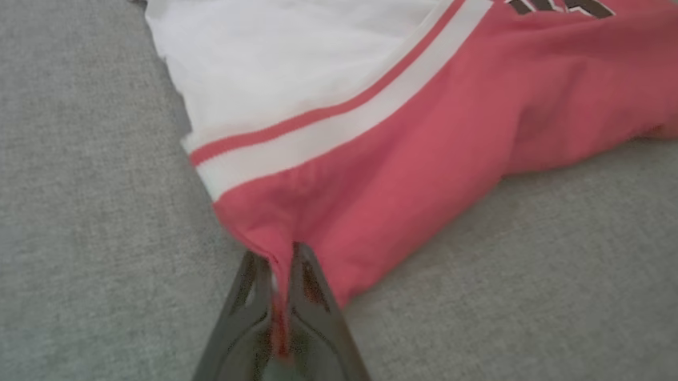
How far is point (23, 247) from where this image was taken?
8.6cm

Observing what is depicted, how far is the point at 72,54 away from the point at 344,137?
0.11 m

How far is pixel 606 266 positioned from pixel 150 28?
19.0 centimetres

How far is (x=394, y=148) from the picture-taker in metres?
0.13

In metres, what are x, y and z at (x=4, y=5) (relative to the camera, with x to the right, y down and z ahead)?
(-0.140, -0.080, 0.148)

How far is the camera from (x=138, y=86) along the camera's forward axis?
132mm

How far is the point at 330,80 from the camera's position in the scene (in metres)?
0.15

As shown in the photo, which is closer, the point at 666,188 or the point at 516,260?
the point at 516,260

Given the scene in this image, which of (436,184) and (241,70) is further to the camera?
(241,70)

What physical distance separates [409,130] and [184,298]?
8.8 centimetres

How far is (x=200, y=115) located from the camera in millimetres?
125

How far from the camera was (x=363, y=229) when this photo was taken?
0.361ft

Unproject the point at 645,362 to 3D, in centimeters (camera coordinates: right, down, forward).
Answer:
(8.9, 5.0, 11.9)

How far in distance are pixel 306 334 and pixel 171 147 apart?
3.00 inches

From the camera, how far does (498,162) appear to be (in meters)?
0.13

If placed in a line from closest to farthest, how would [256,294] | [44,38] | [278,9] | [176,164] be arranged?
1. [256,294]
2. [176,164]
3. [44,38]
4. [278,9]

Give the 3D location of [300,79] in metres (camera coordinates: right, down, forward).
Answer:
(-0.014, -0.040, 0.144)

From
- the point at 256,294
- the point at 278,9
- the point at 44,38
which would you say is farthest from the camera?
the point at 278,9

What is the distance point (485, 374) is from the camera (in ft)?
0.34

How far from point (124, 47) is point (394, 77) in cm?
10.3

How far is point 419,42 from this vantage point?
0.16 m

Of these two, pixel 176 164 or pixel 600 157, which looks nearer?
pixel 176 164

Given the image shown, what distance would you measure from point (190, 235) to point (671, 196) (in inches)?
7.30
